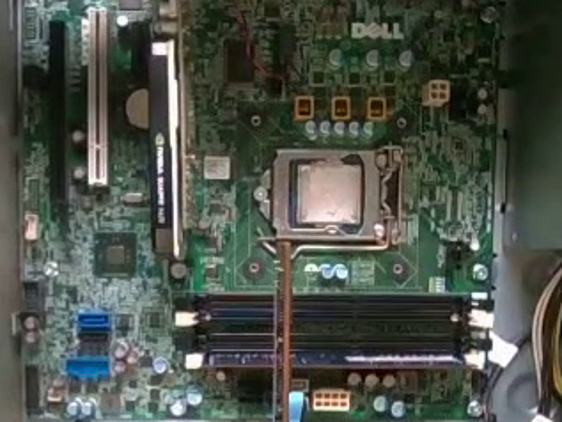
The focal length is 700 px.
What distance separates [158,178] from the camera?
0.961ft

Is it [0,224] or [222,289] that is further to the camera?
[222,289]

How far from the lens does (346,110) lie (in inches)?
14.34

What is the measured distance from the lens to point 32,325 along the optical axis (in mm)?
341

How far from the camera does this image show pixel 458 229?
37.6 cm

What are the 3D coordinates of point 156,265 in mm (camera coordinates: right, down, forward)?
(-64, 28, 359)

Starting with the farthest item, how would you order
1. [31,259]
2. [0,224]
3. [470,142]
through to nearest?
[470,142] → [31,259] → [0,224]

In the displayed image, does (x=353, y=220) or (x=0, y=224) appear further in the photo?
(x=353, y=220)

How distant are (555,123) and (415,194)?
7.3 cm

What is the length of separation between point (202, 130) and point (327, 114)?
0.064 metres

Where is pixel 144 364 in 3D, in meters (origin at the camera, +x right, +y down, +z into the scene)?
(-0.071, 0.080, 0.356)

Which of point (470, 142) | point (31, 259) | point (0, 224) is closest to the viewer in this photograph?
point (0, 224)

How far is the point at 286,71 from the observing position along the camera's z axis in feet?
1.209

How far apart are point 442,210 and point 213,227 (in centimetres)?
11.9

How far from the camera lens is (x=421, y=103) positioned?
37.5cm

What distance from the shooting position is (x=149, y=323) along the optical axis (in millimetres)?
357

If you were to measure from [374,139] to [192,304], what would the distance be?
0.414ft

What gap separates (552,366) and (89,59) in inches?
11.32

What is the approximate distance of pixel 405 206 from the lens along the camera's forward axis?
373mm

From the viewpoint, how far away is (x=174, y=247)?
294 millimetres

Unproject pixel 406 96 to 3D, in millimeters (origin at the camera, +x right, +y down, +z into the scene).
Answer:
(64, -57, 375)

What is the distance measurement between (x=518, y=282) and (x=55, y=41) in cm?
27.1
